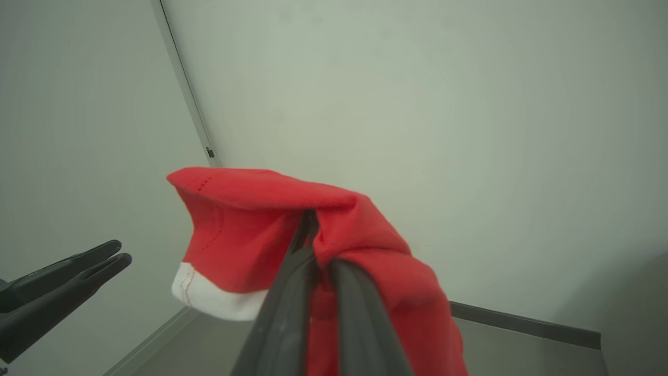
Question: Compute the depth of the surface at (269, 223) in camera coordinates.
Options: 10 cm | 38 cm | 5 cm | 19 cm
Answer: 10 cm

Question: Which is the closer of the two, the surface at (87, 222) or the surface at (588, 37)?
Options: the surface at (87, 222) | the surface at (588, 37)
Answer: the surface at (588, 37)

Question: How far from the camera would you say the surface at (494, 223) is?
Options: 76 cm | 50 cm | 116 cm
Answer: 50 cm

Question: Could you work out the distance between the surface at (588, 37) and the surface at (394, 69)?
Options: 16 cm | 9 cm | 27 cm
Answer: 27 cm

